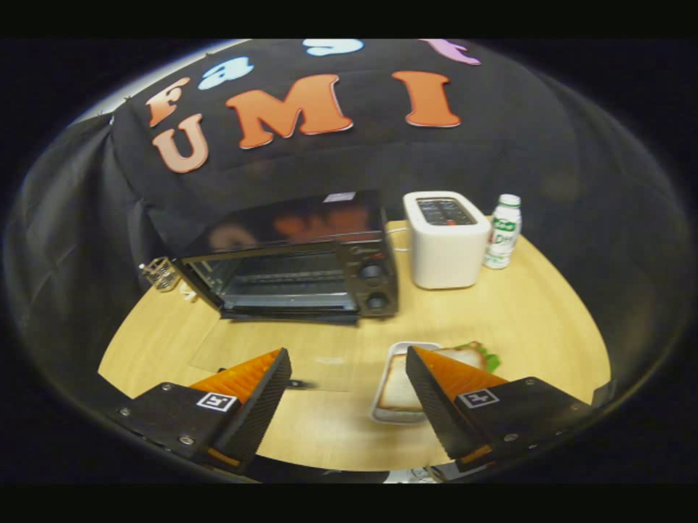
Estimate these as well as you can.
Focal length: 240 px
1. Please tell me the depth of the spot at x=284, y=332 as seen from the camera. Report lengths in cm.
Around 40.4 cm.
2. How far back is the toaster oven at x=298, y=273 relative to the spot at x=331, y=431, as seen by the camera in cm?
Around 24.4 cm.
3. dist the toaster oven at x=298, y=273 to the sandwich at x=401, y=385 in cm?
Around 32.6 cm.
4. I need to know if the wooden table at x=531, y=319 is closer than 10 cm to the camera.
No.
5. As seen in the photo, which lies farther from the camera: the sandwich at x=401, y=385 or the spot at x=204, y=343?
The spot at x=204, y=343.
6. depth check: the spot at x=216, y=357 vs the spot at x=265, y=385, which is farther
The spot at x=216, y=357.
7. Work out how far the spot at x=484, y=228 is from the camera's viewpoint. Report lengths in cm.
Around 31.7 cm.
